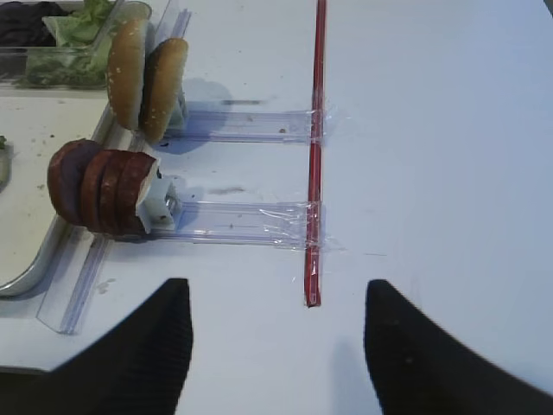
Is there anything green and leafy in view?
Yes, there are leafy greens in a clear container at the top left.
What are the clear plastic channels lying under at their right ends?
Their right ends meet the long thin red strip, held there by what looks like clear tape.
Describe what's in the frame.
A white work surface seen from above, with buns and brown patties standing on edge by clear plastic channels, a thin red strip, a tray and a bin of greens at the left, and two dark gripper fingers at the bottom.
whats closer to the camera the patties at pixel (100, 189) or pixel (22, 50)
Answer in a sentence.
Of the patties at pixel (100, 189) and pixel (22, 50), the camera is closer to the patties at pixel (100, 189).
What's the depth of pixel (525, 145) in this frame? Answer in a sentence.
Relative to the camera, pixel (525, 145) sits at a depth of 38cm.
